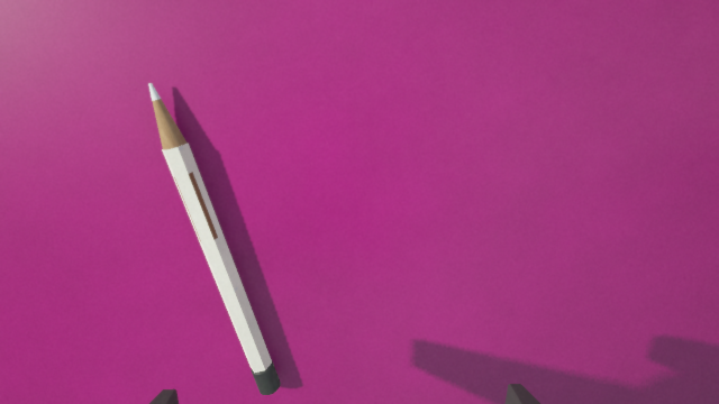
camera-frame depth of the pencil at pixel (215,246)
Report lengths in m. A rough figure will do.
0.17 m

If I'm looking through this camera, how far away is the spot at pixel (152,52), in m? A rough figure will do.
0.15 m

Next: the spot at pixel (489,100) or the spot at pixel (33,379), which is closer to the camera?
the spot at pixel (489,100)

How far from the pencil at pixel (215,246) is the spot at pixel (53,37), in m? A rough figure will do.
0.09 m

